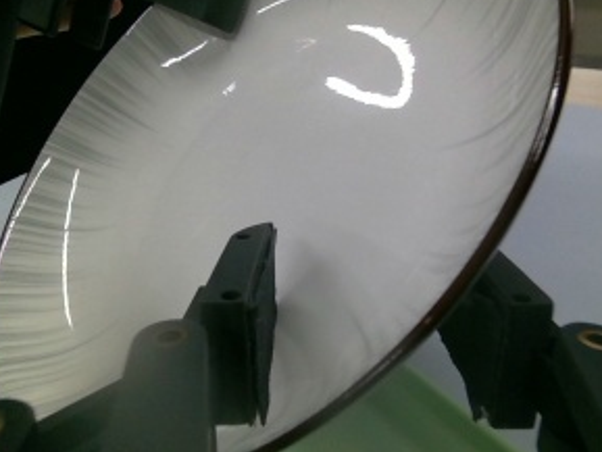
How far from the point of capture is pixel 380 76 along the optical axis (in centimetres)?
13.8

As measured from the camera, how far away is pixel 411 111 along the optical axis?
113 mm

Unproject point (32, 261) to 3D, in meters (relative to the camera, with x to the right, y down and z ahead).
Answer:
(-0.109, 0.014, 0.186)

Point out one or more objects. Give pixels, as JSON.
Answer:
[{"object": "plate", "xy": [292, 173]}]

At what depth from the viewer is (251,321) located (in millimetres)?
74

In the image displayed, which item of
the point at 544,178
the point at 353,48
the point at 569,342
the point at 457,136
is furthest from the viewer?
the point at 544,178

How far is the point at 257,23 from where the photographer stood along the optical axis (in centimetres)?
18.1

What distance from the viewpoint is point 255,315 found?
0.245ft

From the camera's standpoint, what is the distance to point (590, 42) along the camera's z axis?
1316 mm

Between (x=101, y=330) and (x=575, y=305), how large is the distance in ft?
0.63

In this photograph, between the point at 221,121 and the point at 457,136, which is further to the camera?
the point at 221,121

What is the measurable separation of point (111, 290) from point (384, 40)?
0.447 feet

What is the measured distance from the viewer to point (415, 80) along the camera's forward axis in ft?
0.38

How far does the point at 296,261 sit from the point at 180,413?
7.8 centimetres

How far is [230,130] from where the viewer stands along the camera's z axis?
0.594ft

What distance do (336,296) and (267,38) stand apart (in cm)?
11.6

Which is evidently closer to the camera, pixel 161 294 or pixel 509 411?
pixel 509 411

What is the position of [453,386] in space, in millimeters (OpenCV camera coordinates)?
(59, 62, 172)
